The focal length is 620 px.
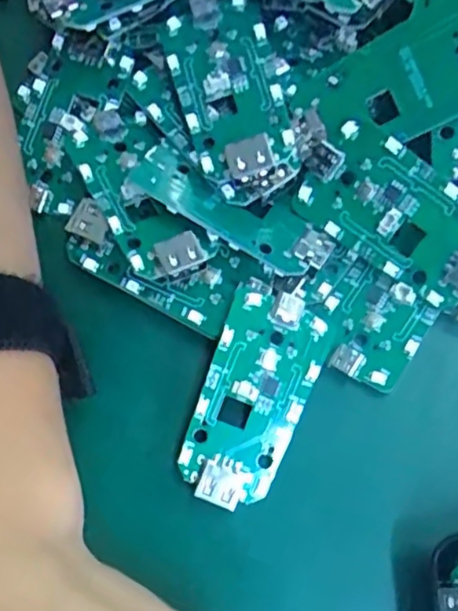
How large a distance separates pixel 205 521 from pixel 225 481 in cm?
1.7

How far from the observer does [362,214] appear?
0.202m

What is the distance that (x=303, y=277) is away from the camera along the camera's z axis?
0.201m

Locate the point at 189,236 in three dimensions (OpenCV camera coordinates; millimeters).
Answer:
(-12, -19, 196)

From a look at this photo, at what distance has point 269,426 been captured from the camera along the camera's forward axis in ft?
0.609

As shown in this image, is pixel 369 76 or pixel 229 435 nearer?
pixel 229 435

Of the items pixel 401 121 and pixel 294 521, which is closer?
pixel 294 521

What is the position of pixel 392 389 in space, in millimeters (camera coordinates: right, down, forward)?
(50, 26, 190)

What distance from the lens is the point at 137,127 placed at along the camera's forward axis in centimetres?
22.0

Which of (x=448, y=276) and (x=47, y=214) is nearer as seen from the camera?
(x=448, y=276)

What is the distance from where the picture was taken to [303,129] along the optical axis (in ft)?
0.680

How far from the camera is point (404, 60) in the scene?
0.675ft

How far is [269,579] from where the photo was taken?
0.179 m

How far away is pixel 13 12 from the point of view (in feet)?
0.813

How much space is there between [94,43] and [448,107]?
4.57 inches

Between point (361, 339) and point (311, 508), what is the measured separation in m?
0.055

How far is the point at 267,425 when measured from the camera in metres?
0.186

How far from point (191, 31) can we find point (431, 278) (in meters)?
0.110

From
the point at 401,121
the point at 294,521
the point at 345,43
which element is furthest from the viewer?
the point at 345,43

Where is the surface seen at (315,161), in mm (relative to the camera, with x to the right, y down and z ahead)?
(26, -42, 205)

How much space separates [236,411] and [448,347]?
0.069 m

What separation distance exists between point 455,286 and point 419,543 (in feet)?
0.255

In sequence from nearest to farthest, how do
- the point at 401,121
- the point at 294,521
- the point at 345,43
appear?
the point at 294,521
the point at 401,121
the point at 345,43
